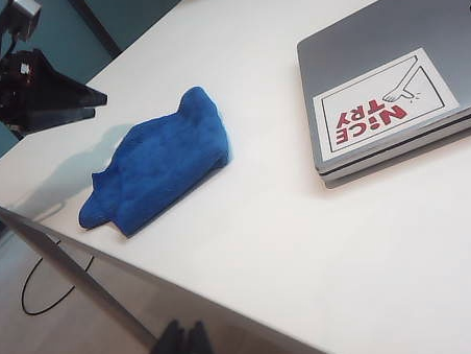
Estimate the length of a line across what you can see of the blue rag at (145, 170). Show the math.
Real span ≈ 17.4 cm
Endpoints: (79, 220), (218, 116)
Span in the image = √((218 - 79)² + (220 - 116)²) = 174 px
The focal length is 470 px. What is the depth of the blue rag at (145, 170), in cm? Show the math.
Depth = focal length × real span / span in the image = 470 × 17.4 / 174 = 47.0 cm
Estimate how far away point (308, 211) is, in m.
0.324
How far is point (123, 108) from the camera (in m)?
0.724
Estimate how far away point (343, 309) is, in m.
0.251
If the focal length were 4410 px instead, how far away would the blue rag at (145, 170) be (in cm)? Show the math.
Depth = focal length × real span / span in the image = 4410 × 17.4 / 174 = 441.0 cm
